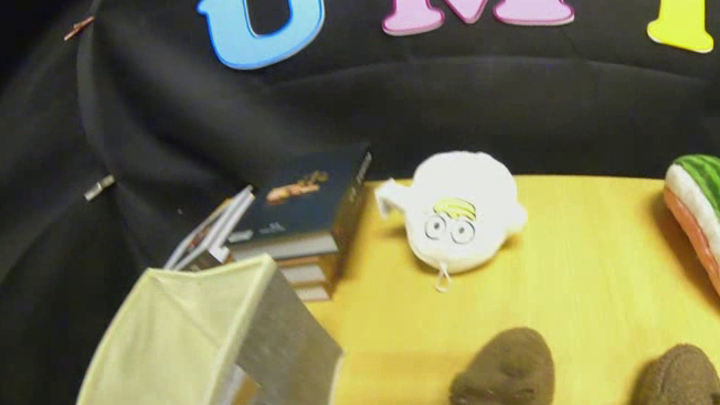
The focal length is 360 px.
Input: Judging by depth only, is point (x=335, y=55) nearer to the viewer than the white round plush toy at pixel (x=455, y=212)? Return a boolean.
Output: false
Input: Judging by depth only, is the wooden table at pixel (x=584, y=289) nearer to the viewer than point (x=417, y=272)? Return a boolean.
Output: true
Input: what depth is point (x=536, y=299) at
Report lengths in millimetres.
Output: It's roughly 370 mm from the lens.
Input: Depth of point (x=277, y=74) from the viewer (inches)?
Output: 30.9 in or so.
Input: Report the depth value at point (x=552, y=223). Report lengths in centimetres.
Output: It's about 49.7 cm away.
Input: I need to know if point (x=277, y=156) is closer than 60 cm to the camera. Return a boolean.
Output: false
